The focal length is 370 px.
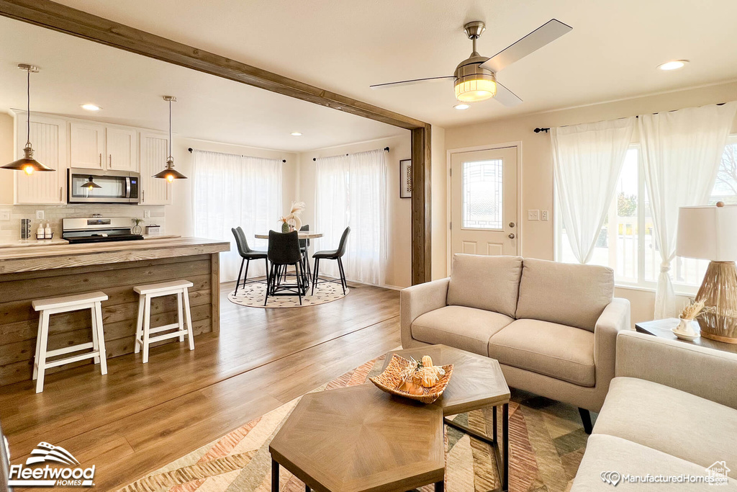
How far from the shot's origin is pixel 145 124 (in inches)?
201

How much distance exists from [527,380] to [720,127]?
10.1ft

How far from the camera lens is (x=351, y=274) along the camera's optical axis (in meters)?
6.69

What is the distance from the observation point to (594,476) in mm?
1118

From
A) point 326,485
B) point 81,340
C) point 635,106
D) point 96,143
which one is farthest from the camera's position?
point 96,143

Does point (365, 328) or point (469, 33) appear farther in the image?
point (365, 328)

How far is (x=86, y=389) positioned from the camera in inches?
103

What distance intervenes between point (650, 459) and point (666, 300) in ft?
10.4

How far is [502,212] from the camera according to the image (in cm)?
474

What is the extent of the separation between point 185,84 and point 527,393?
3920mm

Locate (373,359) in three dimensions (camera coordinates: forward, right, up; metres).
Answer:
(3.13, 0.04, -0.97)

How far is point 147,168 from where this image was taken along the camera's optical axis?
533 centimetres

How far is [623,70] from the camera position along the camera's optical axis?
10.1 ft

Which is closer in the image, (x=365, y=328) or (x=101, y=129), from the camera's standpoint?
(x=365, y=328)

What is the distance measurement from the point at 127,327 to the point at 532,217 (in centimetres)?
447

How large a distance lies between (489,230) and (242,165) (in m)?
4.46

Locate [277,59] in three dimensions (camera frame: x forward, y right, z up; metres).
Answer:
(2.84, -0.70, 1.44)

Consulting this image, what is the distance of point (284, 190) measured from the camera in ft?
24.2

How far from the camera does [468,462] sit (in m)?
1.83

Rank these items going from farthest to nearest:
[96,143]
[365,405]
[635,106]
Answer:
[96,143] → [635,106] → [365,405]

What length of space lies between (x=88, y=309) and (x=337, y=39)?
291 centimetres

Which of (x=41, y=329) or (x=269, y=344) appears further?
(x=269, y=344)

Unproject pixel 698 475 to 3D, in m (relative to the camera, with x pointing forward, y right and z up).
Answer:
(1.08, 0.97, -0.68)
